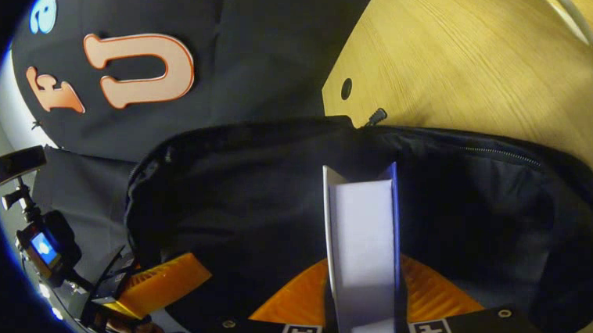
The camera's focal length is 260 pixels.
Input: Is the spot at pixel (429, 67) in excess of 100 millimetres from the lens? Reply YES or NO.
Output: YES.
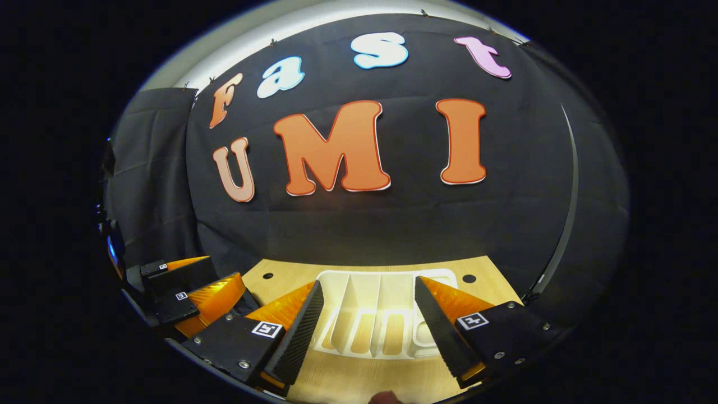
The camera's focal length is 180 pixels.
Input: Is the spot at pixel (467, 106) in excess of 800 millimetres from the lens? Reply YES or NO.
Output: NO.
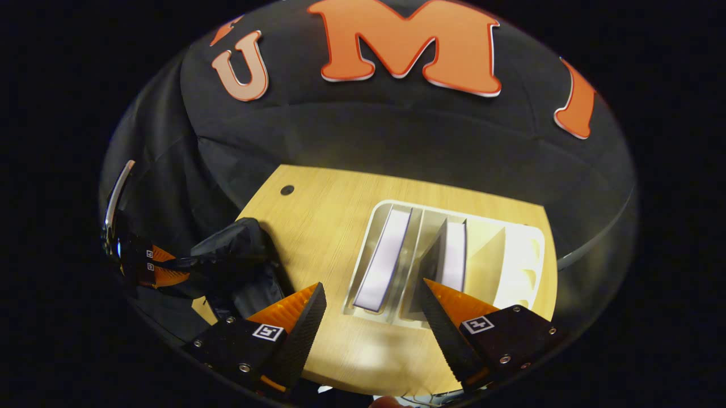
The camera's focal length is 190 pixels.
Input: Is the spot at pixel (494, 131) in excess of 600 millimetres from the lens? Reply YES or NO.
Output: NO.
